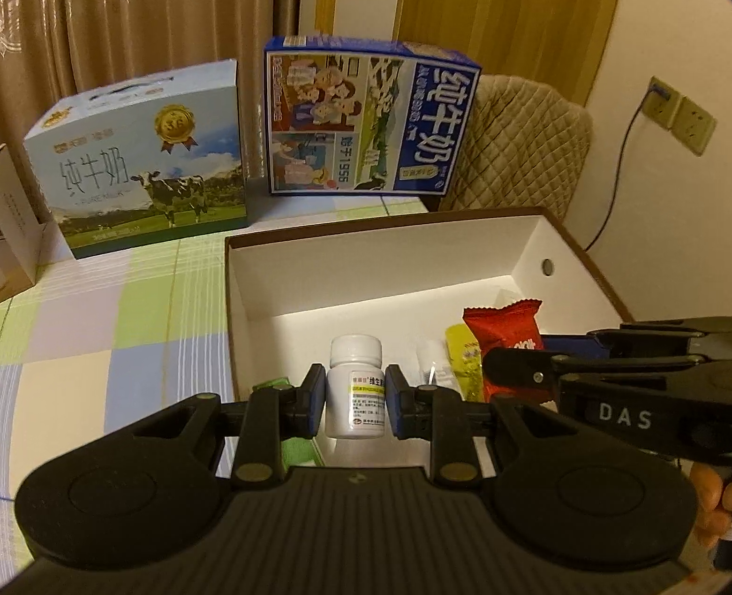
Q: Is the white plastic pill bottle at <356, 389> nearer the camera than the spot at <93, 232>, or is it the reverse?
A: white plastic pill bottle at <356, 389>
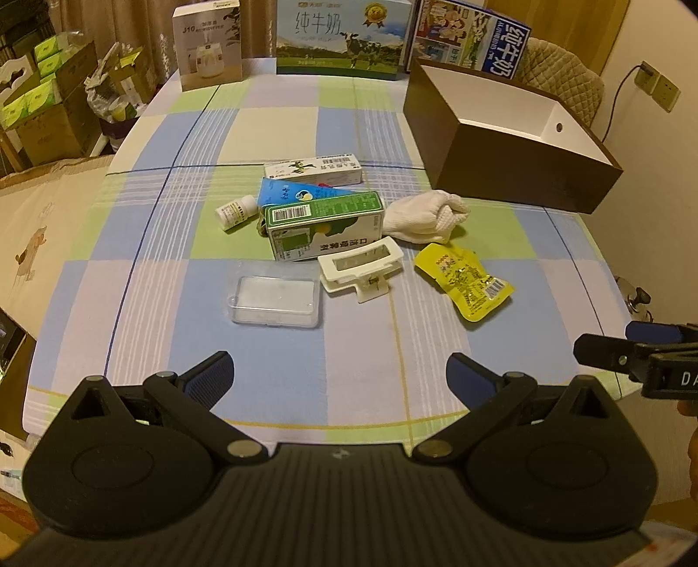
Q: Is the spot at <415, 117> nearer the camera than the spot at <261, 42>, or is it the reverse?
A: spot at <415, 117>
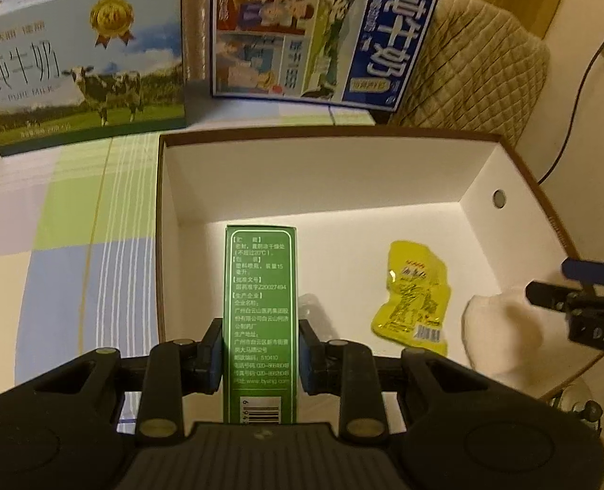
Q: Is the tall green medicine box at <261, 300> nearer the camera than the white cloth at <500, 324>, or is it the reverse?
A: tall green medicine box
